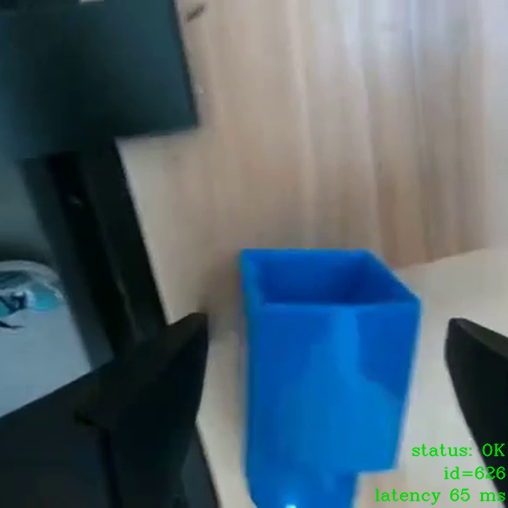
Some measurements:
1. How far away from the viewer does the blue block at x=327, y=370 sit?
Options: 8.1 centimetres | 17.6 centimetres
8.1 centimetres
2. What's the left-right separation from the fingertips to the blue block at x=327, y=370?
Left by 0.3 centimetres
